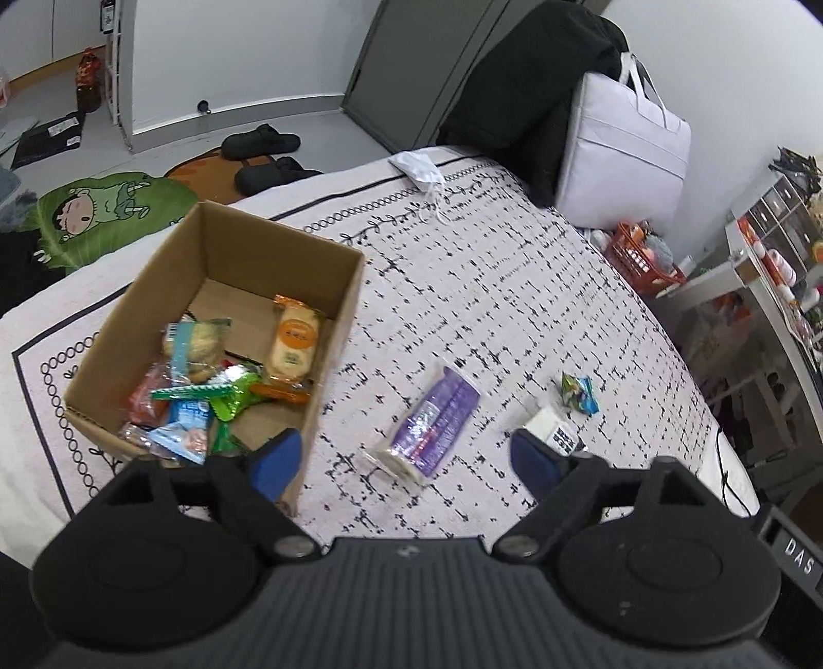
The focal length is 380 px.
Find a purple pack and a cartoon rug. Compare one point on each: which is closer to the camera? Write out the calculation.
Purple pack: at (432, 422), depth: about 30.5 cm
Cartoon rug: at (103, 211), depth: about 75.7 cm
Compare the depths: 30.5 < 75.7
Answer: purple pack
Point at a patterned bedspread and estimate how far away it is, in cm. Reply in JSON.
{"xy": [489, 288], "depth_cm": 44.6}
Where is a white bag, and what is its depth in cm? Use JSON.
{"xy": [623, 155], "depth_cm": 52.7}
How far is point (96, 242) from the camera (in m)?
0.71
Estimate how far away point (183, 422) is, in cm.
23.0
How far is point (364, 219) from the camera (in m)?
0.43
